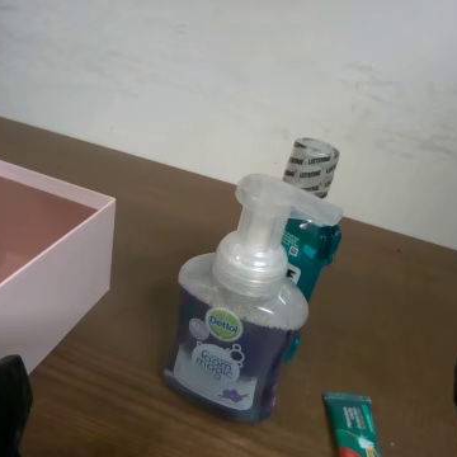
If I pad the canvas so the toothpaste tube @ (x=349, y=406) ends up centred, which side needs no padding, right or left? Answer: left
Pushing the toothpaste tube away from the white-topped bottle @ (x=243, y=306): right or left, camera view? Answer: right
